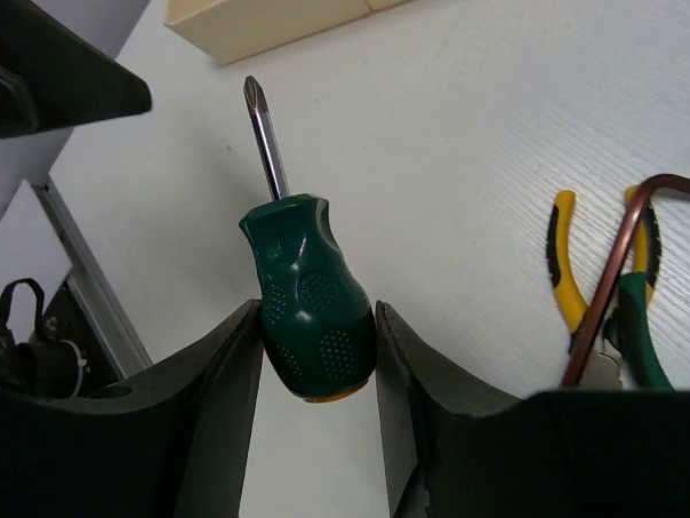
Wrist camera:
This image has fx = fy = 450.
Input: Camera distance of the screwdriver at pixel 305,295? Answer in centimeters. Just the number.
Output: 12.2
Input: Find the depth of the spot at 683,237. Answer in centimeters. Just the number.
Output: 24.6
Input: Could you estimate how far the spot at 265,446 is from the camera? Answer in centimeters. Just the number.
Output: 36.0
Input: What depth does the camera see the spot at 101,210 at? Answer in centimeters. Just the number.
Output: 51.9
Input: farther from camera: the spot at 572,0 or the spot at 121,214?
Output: spot at 121,214
